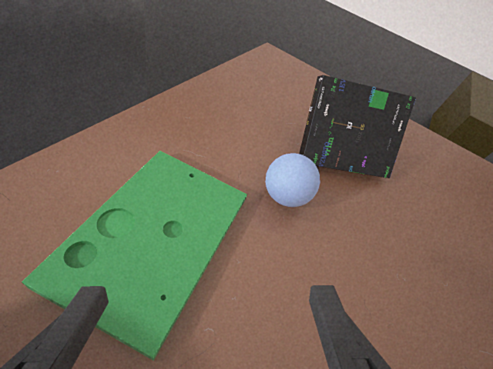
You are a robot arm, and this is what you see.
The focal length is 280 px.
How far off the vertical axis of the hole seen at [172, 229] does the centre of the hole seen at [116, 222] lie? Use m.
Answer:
0.05 m
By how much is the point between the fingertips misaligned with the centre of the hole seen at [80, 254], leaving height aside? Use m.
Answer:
0.11 m
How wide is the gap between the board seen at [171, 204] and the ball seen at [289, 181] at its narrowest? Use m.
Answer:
0.02 m
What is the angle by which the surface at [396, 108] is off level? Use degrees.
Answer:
55 degrees
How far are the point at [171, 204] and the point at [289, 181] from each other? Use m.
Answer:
0.11 m
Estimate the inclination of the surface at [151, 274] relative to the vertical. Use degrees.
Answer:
90 degrees
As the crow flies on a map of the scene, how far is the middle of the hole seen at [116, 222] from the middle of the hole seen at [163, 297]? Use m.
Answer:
0.08 m
